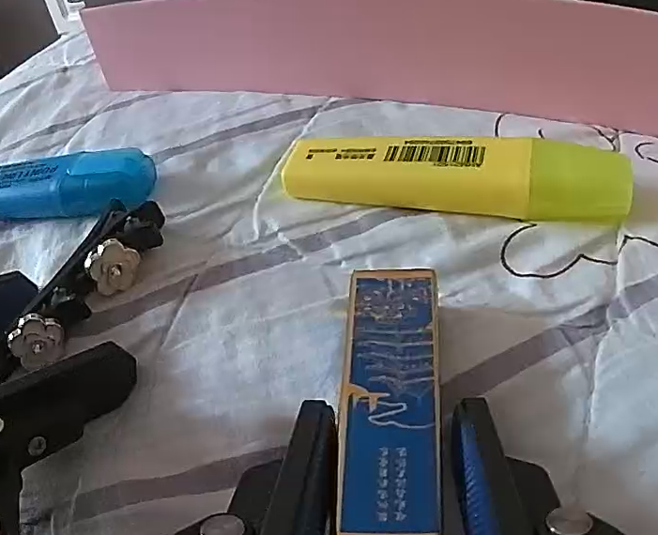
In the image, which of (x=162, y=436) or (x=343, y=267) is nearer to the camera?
(x=162, y=436)

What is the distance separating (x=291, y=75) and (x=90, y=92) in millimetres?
114

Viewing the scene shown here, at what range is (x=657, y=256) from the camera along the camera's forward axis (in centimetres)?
13.7

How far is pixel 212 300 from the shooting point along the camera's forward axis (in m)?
0.154

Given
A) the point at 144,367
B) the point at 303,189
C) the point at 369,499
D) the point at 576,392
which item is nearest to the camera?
the point at 369,499

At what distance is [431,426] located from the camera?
0.105m

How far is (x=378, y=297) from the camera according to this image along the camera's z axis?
0.430ft

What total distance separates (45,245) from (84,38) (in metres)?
0.199

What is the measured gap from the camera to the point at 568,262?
0.142 m

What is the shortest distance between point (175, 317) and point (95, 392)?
0.104 ft

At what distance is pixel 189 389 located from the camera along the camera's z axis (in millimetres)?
135

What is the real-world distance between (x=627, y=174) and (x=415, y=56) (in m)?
0.087

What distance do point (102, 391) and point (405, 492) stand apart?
7.7cm

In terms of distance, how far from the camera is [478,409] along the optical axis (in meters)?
0.108

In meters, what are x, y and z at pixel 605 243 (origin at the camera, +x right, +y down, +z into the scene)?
(0.074, -0.007, 0.143)

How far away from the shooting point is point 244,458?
4.69 inches

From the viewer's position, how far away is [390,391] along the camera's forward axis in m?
0.112

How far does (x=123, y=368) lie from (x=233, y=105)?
127 millimetres

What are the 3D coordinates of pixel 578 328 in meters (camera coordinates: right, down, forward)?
(0.058, 0.014, 0.127)

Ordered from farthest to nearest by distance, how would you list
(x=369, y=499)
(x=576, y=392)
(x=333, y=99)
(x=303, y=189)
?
(x=333, y=99) > (x=303, y=189) > (x=576, y=392) > (x=369, y=499)

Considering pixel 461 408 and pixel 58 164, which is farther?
pixel 58 164

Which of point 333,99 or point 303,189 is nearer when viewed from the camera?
point 303,189

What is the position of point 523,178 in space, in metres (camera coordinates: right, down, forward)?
(0.051, -0.024, 0.147)
